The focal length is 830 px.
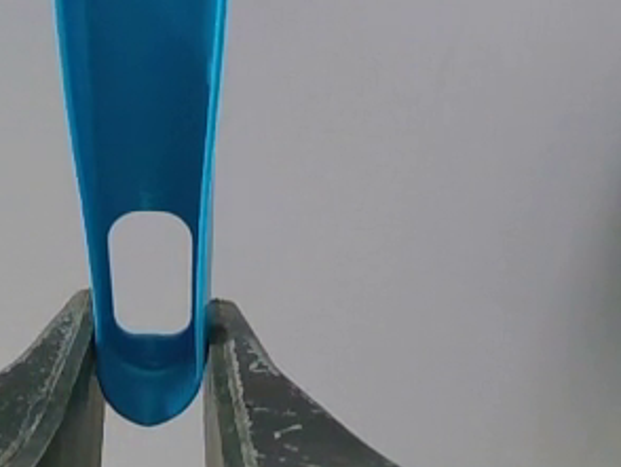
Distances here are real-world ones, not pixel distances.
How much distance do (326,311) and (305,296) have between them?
0.036 ft

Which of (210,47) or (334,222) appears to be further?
(334,222)

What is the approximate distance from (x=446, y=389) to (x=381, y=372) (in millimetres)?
30

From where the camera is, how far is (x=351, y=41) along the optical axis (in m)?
0.286

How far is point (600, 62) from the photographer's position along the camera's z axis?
0.319 m

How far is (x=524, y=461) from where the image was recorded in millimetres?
366

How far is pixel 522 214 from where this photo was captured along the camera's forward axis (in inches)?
13.09

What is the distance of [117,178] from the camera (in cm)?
10.6

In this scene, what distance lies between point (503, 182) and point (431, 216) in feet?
0.100

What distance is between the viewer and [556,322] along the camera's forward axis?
35.0 centimetres

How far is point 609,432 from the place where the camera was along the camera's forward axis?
373 millimetres

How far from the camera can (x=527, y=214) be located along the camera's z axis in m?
0.333

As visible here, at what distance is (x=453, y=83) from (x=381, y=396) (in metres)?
0.125

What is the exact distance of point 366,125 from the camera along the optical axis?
0.979 ft

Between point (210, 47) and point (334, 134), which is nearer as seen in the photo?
point (210, 47)

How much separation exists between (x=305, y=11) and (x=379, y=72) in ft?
0.112

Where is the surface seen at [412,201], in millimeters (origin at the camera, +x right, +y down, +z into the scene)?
(37, -12, 315)

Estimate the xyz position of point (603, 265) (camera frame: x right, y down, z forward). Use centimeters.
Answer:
(11.5, 1.2, 34.6)

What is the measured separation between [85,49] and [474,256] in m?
0.254

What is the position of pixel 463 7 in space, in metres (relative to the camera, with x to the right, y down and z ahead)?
(0.052, -0.078, 0.293)
